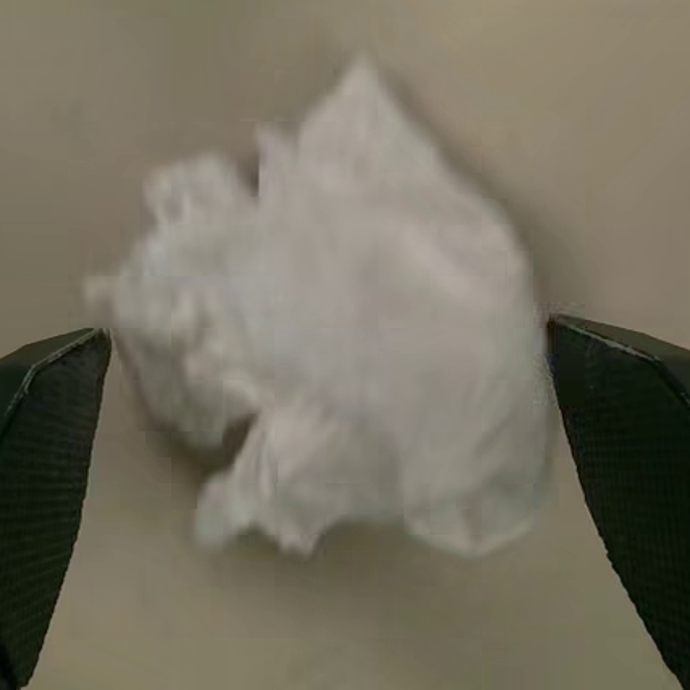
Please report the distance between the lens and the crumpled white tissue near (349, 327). Approx. 9.9cm
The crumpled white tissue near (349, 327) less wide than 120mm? Yep
